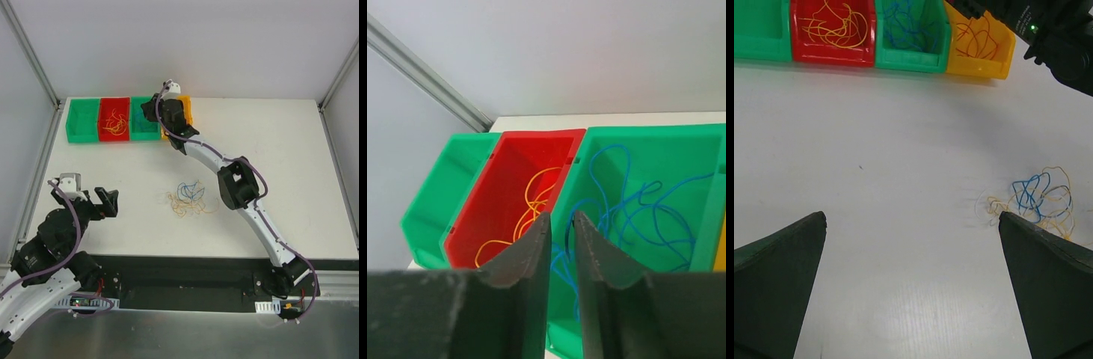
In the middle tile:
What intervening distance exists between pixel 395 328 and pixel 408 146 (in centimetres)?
53.6

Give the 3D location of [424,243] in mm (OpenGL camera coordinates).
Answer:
(-158, -84, -388)

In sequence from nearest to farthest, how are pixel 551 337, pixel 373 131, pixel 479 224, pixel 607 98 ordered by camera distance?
pixel 551 337 → pixel 479 224 → pixel 607 98 → pixel 373 131

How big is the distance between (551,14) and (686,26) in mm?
122

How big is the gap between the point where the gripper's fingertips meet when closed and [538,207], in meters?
0.195

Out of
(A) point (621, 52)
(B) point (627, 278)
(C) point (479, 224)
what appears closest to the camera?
(B) point (627, 278)

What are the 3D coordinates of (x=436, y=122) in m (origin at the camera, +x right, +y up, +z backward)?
(-0.199, 0.102, -0.540)

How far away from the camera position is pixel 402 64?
0.472 meters

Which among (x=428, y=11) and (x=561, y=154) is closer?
(x=561, y=154)

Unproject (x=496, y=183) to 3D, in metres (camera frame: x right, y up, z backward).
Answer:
(-0.053, -0.005, -0.315)

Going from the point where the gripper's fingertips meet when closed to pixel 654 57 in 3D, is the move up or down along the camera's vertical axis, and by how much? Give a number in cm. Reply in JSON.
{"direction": "up", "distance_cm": 13.0}

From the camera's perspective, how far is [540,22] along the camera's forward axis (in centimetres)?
28.7

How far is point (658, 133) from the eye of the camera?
20.6 cm

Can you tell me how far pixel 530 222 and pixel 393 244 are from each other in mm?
322

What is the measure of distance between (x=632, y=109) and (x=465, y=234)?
0.752ft

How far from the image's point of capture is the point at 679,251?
0.734ft

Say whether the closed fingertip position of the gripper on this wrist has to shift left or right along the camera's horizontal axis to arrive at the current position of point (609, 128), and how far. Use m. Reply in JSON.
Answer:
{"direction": "right", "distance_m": 0.043}

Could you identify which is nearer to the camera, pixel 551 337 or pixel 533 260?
pixel 533 260

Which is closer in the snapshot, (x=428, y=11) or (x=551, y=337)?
(x=551, y=337)

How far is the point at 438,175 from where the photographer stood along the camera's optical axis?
1.293ft

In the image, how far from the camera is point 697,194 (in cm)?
22.4

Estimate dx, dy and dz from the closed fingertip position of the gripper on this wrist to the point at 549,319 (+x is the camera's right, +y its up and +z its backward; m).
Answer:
(-0.006, -0.084, -0.064)

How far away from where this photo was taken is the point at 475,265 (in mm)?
301

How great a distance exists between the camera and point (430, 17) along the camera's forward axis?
36.4 cm

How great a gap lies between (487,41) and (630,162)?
231mm

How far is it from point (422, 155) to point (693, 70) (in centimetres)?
45.3

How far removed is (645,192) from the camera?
258 mm
